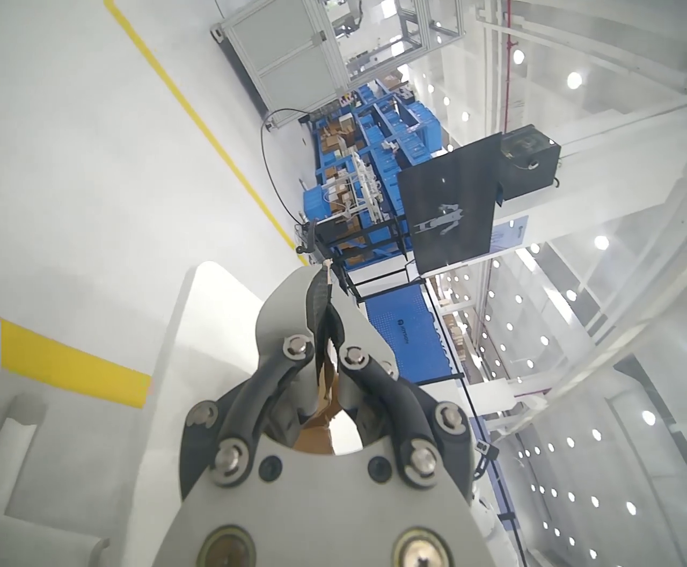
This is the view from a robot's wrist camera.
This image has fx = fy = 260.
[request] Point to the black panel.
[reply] <455, 214>
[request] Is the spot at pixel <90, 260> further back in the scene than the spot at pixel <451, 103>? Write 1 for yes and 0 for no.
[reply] 0
